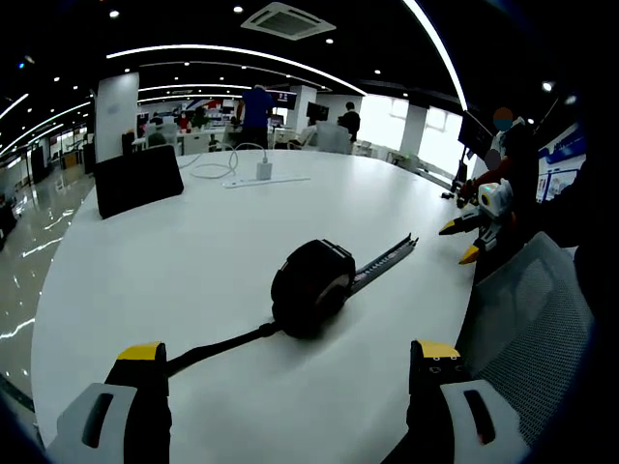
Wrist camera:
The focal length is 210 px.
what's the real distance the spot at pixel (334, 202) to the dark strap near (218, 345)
approximately 1.5 ft

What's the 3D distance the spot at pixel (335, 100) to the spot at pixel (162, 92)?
approximately 18.6 ft

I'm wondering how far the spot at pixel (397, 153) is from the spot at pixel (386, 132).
approximately 2.9 ft

